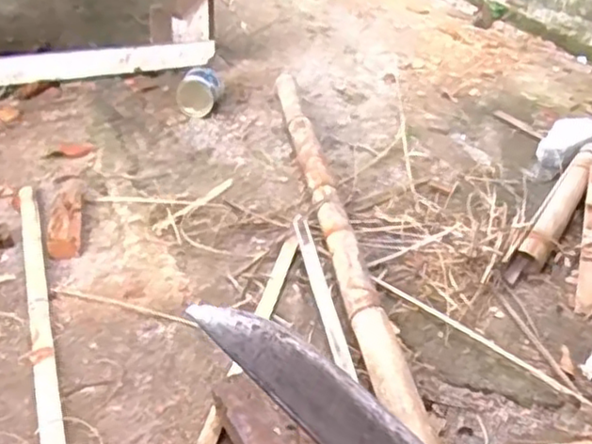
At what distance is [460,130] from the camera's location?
1818mm

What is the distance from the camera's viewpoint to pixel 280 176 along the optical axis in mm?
1609

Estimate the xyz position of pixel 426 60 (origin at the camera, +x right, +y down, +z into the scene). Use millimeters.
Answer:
(441, -545, 2280)

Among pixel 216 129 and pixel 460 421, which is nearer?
pixel 460 421

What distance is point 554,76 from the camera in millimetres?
2159

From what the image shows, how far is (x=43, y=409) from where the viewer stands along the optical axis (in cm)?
102.8

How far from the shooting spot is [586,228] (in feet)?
4.675

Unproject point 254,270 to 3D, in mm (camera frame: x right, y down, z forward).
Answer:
(-79, 92, 1300)

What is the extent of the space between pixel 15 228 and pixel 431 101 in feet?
3.809

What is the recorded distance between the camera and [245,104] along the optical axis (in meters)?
2.041

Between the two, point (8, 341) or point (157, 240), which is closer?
point (8, 341)

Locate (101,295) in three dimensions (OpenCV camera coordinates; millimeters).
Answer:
(-354, 135, 1252)

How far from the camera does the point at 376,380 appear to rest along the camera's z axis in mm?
1035

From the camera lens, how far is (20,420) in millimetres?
1024

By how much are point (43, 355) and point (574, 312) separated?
947 mm

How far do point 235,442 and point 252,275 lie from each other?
0.378 m

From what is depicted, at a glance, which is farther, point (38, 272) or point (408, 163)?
point (408, 163)

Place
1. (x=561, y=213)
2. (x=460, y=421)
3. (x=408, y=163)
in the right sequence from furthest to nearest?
(x=408, y=163), (x=561, y=213), (x=460, y=421)

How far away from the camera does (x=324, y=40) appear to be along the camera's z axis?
2.407 meters

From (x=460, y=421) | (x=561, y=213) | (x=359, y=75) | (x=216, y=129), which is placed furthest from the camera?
(x=359, y=75)

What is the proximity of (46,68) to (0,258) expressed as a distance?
0.850 m

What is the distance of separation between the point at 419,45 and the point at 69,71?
1180mm

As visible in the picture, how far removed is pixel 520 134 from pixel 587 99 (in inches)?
14.49
